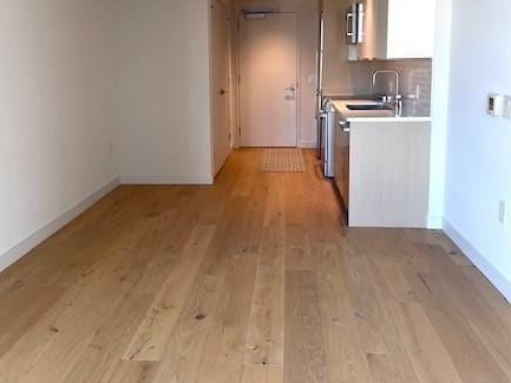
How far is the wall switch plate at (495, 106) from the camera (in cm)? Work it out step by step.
Opposite edges: (494, 93), (494, 117)
Physical size ≈ 14.2 cm
Size in the image = 117 − 93 = 24 px
Focal length ≈ 530 px
Depth = focal length × physical size / size in the image = 530 × 14.2 / 24 = 313.6 cm
